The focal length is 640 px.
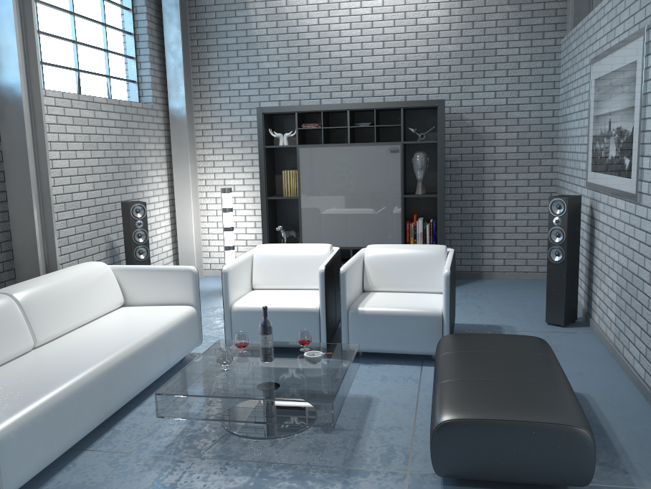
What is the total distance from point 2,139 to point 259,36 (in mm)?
3461

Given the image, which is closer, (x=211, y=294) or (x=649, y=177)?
(x=649, y=177)

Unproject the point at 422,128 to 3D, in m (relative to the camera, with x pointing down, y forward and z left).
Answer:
(-1.22, 6.73, -1.03)

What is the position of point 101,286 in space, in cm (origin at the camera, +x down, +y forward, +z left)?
(29, 446, 157)

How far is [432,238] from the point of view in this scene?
6567 mm

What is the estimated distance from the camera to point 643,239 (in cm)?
373

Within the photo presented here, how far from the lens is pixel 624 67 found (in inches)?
161

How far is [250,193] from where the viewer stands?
742 cm

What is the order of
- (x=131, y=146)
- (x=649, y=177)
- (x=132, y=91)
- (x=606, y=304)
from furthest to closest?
(x=132, y=91)
(x=131, y=146)
(x=606, y=304)
(x=649, y=177)

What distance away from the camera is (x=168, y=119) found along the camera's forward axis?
7.33 metres

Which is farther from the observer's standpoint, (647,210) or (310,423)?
(647,210)

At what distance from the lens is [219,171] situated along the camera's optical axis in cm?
745

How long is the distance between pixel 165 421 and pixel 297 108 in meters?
3.92

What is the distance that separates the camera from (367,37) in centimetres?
691

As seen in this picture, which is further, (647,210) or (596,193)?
(596,193)

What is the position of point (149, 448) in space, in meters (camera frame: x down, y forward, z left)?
(1.03, 3.20, 0.89)

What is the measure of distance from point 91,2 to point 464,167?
411 centimetres

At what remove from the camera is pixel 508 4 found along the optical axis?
6.59 metres

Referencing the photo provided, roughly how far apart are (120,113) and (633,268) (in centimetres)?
479

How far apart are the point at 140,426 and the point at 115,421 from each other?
0.19m

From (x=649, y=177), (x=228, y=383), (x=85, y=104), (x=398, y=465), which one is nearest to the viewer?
(x=398, y=465)

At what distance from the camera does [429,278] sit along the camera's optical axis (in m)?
4.82

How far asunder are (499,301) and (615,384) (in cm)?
218
